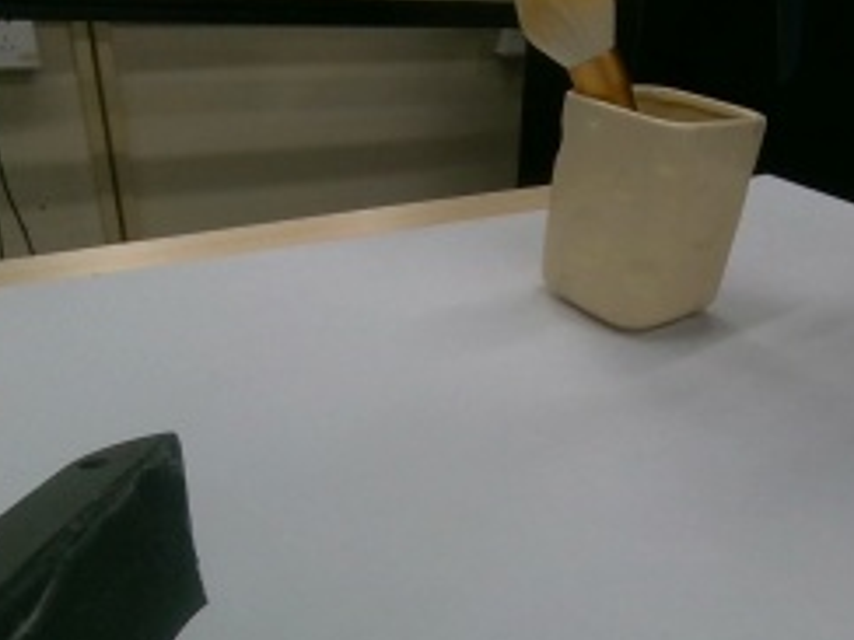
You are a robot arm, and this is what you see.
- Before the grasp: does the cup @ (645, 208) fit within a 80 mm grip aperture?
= No
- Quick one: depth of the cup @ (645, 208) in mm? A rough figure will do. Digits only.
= 362
